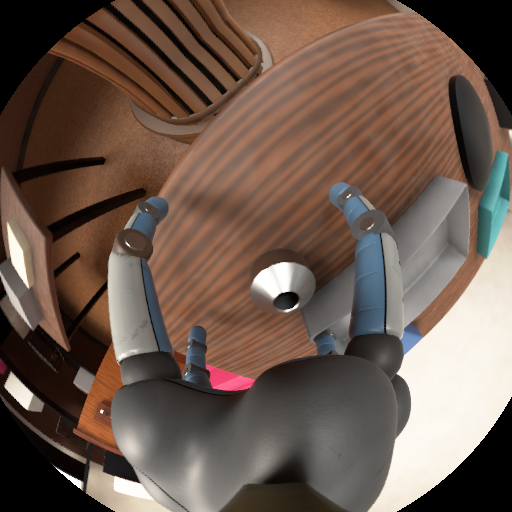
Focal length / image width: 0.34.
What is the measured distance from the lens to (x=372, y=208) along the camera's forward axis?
0.270 feet

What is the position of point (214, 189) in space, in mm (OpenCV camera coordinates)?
(-39, -63, 155)

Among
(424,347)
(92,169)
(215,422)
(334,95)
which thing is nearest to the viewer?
(215,422)

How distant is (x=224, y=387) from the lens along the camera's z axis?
113.2 cm

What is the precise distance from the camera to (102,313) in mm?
1280

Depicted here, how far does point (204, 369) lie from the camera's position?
142 millimetres

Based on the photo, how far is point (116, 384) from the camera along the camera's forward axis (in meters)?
0.792

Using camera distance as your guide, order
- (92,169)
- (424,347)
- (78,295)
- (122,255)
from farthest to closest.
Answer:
(424,347)
(78,295)
(92,169)
(122,255)

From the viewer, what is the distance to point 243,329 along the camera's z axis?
24.9 cm

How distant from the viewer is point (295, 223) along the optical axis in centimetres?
17.6

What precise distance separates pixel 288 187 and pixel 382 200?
12.0cm

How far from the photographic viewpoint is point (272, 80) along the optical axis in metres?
0.105

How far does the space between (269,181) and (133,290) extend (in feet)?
0.467

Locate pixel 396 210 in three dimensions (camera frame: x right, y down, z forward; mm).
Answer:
(181, -59, 171)

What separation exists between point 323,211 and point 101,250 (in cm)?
146.2

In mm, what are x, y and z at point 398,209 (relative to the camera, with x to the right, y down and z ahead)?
(185, -60, 170)

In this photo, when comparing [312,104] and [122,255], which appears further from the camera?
[312,104]

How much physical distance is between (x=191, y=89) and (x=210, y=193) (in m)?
0.494

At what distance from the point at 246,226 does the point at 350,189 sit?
4.10 inches

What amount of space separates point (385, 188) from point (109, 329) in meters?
2.410

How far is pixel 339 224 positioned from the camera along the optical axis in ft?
0.584

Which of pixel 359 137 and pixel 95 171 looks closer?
pixel 359 137
